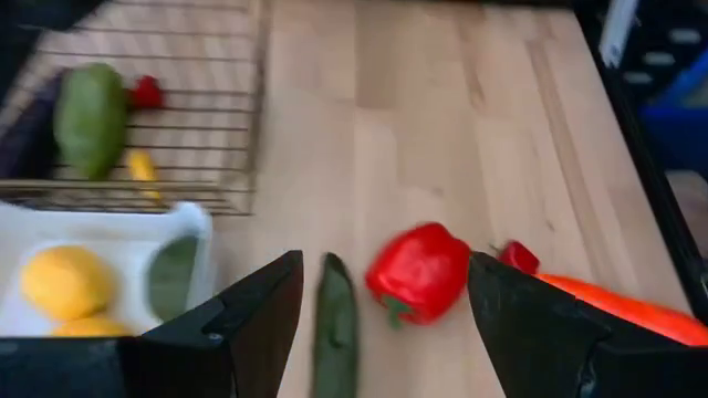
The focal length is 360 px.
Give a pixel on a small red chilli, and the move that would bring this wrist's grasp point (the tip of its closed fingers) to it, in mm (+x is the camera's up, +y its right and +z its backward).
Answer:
(518,257), offset (-32, 139, -221)

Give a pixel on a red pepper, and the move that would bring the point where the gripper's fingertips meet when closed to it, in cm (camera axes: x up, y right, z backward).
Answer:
(420, 269), offset (-3.2, 3.8, -16.4)

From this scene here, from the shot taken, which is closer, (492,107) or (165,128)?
(165,128)

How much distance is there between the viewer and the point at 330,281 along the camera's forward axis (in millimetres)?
302

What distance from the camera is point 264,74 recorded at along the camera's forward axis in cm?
43.5

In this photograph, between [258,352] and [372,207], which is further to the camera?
[372,207]

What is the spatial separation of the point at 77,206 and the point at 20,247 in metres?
0.055

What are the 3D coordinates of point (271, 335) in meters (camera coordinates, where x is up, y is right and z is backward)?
(-0.029, -0.019, -0.077)

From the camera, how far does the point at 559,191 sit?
15.42 inches

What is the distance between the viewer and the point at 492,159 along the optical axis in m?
0.404

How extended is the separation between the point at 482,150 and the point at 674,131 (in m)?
0.510

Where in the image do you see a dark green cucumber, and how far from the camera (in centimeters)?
(335, 325), 28.6 centimeters

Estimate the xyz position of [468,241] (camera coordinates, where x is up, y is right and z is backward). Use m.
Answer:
(-0.039, 0.111, -0.359)

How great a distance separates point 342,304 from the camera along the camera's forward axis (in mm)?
293

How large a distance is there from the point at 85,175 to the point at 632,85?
2.774ft

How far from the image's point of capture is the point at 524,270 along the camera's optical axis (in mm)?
327

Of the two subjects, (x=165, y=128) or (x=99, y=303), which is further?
(x=165, y=128)

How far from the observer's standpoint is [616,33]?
18.72 inches

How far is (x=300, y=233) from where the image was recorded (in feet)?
1.151

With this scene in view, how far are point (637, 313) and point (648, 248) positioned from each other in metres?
0.102
